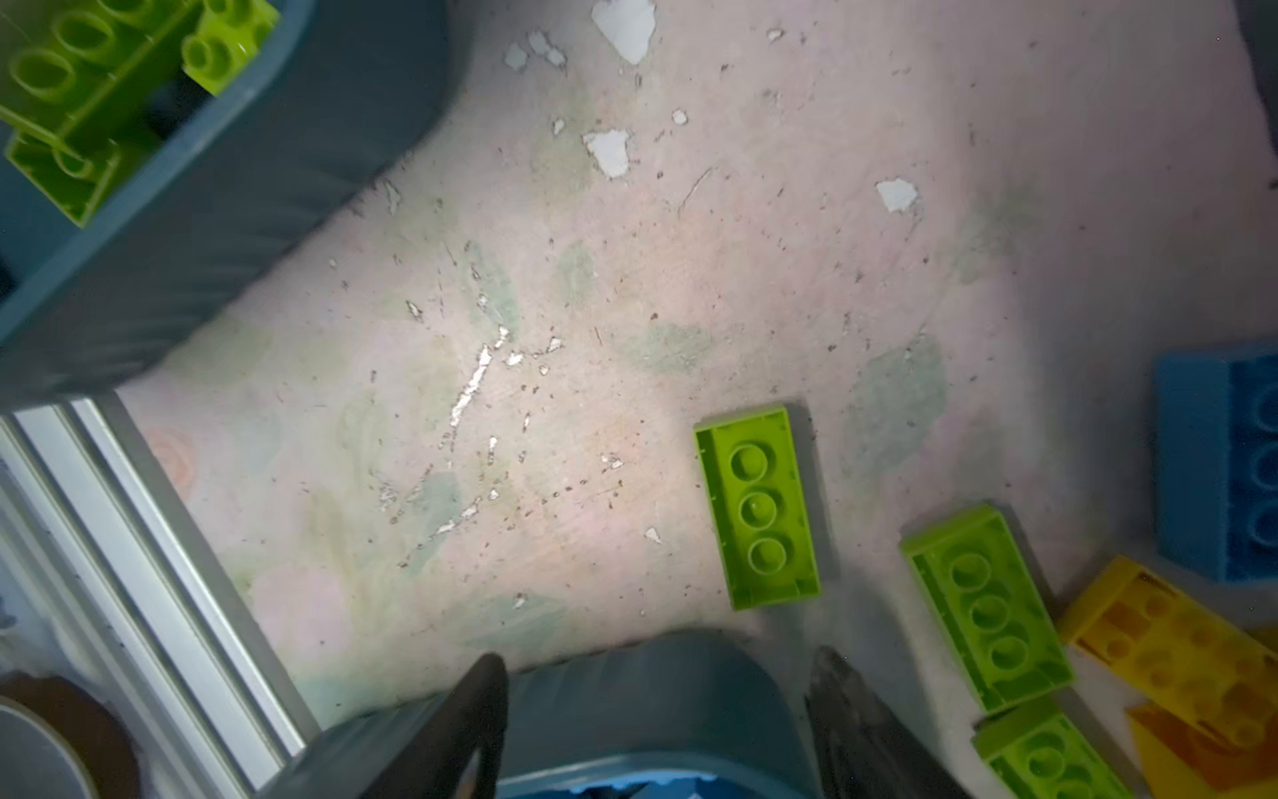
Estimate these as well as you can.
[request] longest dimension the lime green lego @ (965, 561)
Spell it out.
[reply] Seven centimetres.
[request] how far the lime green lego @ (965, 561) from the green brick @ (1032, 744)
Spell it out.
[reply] Seven centimetres.
